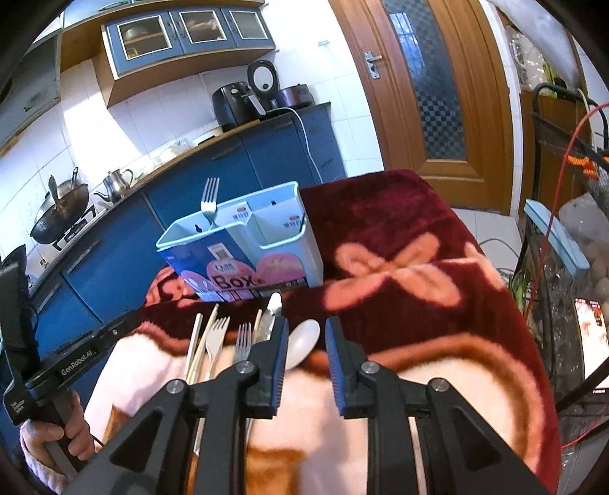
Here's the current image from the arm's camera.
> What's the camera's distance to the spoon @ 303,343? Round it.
~0.20 metres.
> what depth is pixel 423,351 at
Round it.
~0.16 metres.
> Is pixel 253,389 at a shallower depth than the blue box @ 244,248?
Yes.
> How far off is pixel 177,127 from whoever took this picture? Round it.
~1.03 metres.
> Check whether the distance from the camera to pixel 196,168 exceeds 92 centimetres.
No.
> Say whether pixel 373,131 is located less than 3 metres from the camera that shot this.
Yes.
